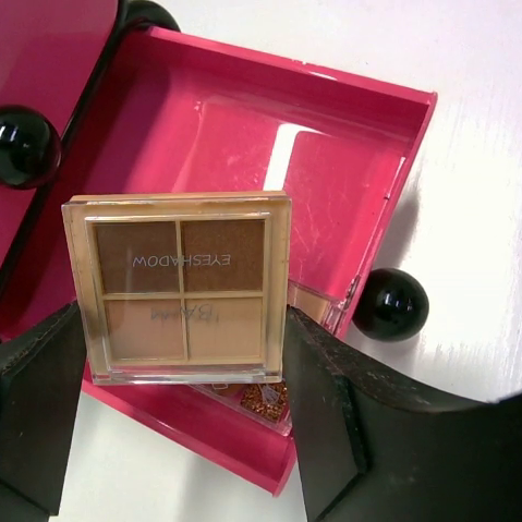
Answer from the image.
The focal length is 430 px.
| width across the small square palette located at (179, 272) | 7 cm |
